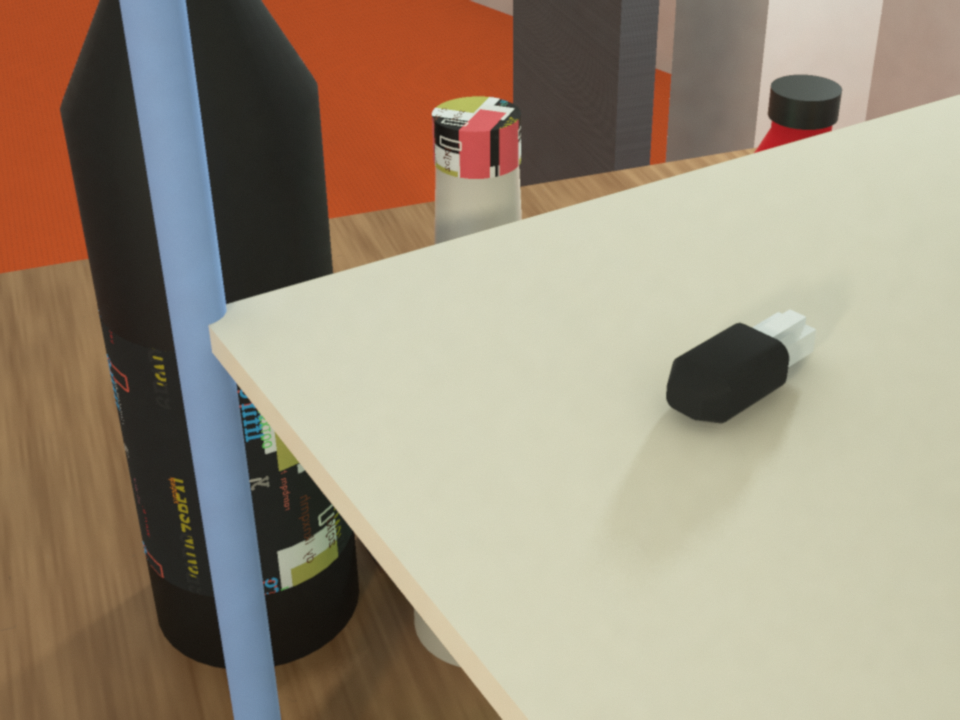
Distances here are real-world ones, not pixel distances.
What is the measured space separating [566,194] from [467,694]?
0.455 m

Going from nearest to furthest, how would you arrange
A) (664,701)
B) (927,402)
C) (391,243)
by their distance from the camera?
(664,701), (927,402), (391,243)

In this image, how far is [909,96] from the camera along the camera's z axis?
2.985 metres

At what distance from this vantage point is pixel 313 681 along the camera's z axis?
55.9 cm

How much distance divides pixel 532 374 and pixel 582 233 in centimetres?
7.7

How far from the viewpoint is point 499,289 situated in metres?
0.380

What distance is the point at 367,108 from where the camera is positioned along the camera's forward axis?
3340 millimetres

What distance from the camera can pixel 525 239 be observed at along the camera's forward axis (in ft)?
1.327

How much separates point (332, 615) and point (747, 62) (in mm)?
1436

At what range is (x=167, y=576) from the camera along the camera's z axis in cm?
55.0

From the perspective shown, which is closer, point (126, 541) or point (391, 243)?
point (126, 541)

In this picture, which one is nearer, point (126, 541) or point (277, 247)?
point (277, 247)

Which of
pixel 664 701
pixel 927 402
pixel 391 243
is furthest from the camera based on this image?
pixel 391 243

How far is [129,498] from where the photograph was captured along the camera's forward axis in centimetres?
66.0

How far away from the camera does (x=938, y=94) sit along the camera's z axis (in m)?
2.929

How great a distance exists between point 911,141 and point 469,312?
182mm

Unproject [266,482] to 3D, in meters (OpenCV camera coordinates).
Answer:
(-0.080, 0.046, 0.516)

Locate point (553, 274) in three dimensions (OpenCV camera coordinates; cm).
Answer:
(2.1, -2.4, 38.7)

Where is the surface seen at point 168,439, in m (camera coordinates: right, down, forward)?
(-0.114, 0.029, 0.504)

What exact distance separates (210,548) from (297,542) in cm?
12.9

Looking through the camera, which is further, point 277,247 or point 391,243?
point 391,243

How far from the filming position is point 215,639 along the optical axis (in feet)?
1.827

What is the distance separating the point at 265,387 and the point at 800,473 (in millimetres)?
131
